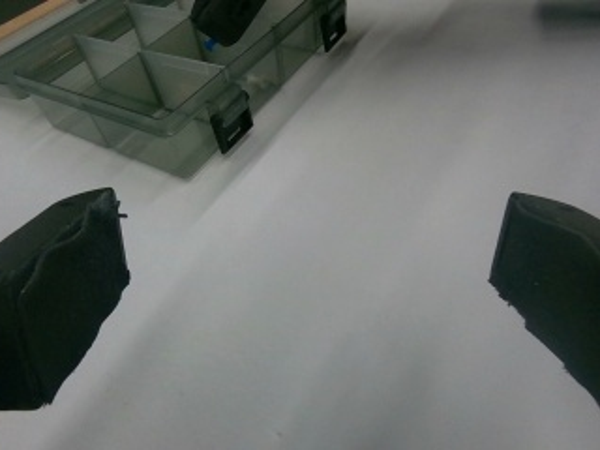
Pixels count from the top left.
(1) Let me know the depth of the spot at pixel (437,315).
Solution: 160 millimetres
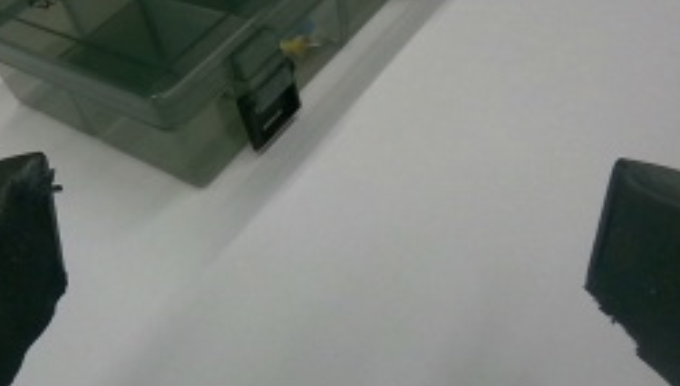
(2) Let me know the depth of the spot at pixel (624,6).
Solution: 260 millimetres
